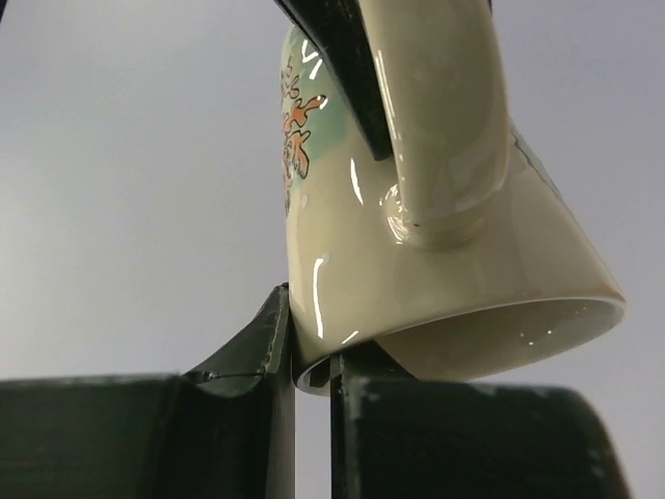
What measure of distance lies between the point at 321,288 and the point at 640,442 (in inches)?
21.81

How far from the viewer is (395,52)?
79 millimetres

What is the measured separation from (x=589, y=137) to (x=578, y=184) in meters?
0.06

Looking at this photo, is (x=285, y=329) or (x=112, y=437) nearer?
(x=112, y=437)

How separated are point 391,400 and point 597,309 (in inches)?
4.64

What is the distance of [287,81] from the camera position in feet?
0.43

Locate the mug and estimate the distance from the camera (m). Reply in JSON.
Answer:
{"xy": [436, 259], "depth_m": 0.096}

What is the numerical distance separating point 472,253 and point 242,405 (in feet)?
0.23

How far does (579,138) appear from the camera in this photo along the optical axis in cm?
48.3

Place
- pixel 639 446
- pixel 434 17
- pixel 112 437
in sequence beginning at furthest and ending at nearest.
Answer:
1. pixel 639 446
2. pixel 434 17
3. pixel 112 437

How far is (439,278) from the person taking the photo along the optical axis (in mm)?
94

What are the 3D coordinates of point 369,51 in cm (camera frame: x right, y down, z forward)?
(0.9, -4.4, 8.9)

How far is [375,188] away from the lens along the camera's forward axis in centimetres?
10.4

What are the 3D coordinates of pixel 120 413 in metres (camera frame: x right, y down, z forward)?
(-0.017, 0.012, 0.032)

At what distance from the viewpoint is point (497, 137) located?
0.09 metres

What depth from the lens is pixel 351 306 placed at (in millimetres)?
97

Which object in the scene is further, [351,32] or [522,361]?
[522,361]

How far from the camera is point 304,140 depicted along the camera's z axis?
11.9cm
